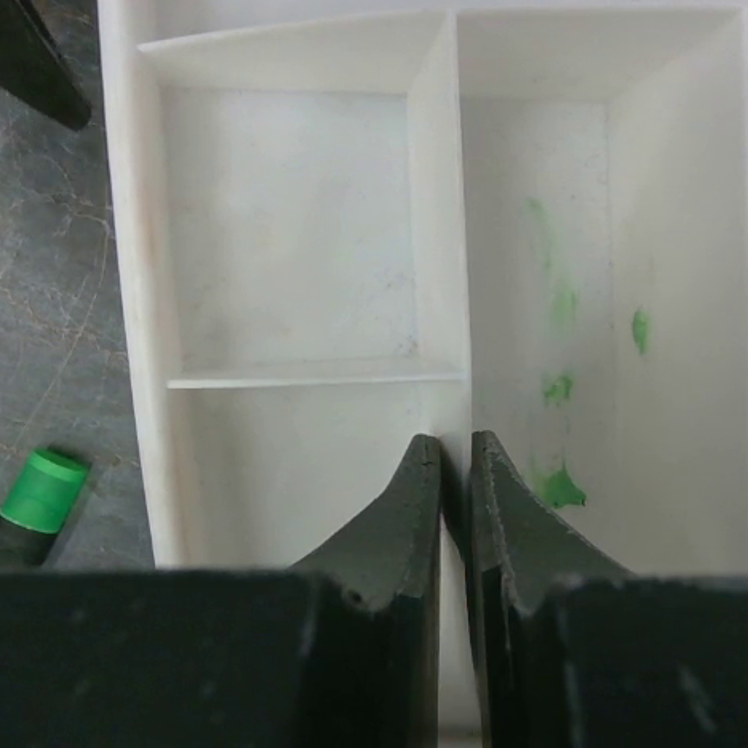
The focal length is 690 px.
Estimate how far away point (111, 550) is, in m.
0.340
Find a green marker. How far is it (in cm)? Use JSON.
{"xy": [29, 520], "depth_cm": 31.5}
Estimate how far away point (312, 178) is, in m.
0.151
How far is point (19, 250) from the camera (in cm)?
32.0
